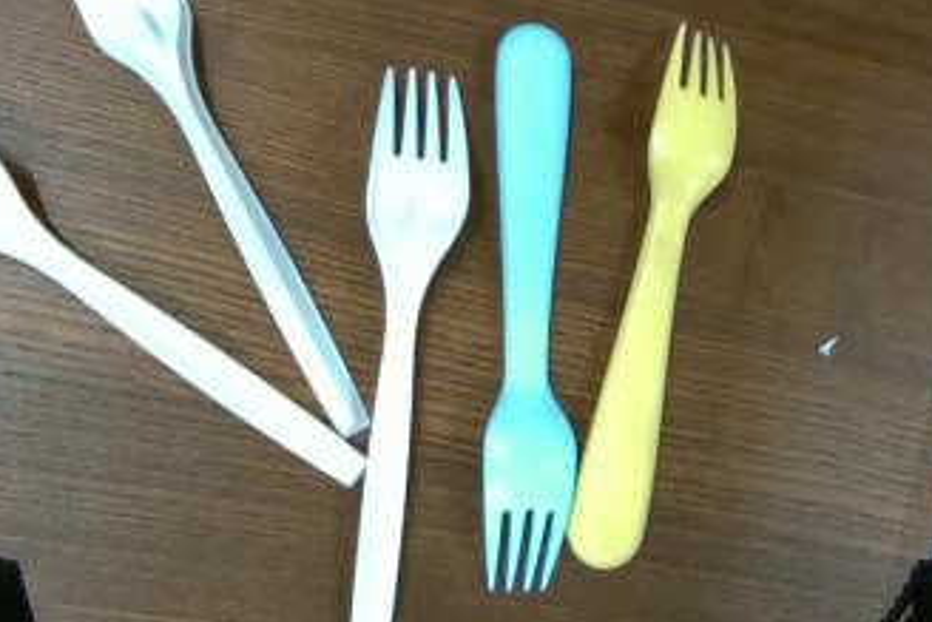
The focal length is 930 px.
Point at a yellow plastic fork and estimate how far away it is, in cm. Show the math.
Location: (694, 109)
Endpoints: (603, 565), (713, 40)
Apparent span = sqrt((713 - 603)**2 + (565 - 40)**2) = 536 px
True span ~ 15.7 cm
Distance from the camera = focal length * true span / apparent span = 930 * 15.7 / 536 = 27.2 cm
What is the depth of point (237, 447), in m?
0.243
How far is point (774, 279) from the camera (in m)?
0.276
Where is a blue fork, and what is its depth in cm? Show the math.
Location: (532, 450)
Endpoints: (529, 26), (529, 589)
Apparent span = 589 - 26 = 563 px
True span ~ 15.6 cm
Distance from the camera = focal length * true span / apparent span = 930 * 15.6 / 563 = 25.8 cm
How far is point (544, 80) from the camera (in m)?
0.261
